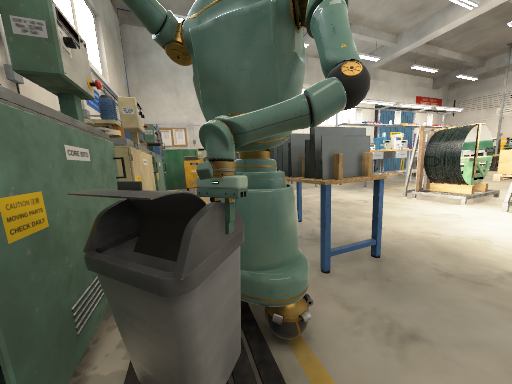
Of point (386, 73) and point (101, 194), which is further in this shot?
point (386, 73)

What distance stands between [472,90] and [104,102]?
13858mm

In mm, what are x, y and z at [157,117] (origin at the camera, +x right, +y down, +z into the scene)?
(-2683, -2029, 5175)

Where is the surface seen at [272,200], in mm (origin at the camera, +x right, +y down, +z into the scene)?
(56, 29, 647)

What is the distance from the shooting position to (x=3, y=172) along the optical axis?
37.5 cm

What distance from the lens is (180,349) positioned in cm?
37.7

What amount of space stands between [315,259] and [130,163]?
1344mm

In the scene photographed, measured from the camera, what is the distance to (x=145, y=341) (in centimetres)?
43.1

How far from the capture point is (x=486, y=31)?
5676 millimetres

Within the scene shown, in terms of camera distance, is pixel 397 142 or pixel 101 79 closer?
pixel 101 79

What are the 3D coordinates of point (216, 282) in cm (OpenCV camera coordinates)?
(-8.8, 20.1, 42.2)

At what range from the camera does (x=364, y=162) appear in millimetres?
1116

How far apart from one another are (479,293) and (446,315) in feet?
0.920

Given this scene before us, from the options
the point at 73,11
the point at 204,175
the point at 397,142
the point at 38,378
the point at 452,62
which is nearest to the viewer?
the point at 204,175

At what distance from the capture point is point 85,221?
2.149 feet

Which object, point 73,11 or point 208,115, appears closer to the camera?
point 208,115

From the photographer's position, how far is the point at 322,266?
107.5 cm

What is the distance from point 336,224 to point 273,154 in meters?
0.948

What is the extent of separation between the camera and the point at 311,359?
60.6 centimetres

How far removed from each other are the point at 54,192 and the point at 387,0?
686.9 cm

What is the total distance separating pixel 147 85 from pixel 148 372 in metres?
6.154

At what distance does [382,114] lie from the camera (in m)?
8.002

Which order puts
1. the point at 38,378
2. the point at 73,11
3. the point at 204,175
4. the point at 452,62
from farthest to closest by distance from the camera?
the point at 452,62 > the point at 73,11 > the point at 38,378 > the point at 204,175
